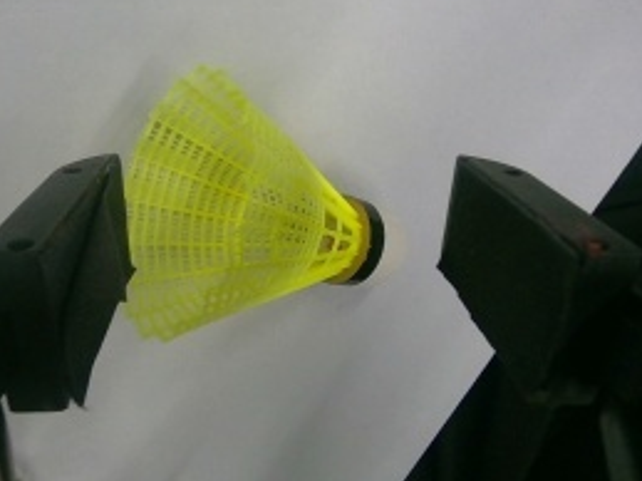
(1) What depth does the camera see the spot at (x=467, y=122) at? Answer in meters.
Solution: 0.188
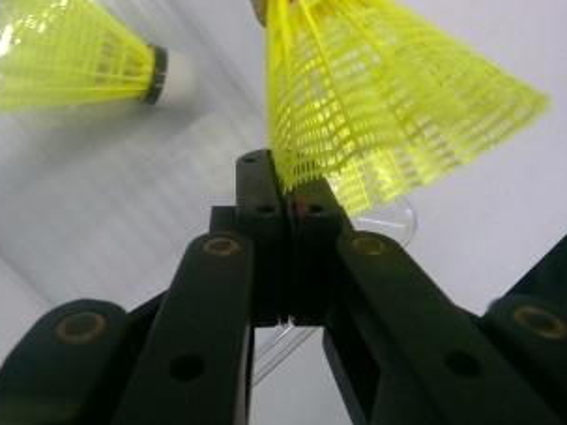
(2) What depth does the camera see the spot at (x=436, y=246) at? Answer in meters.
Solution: 0.265
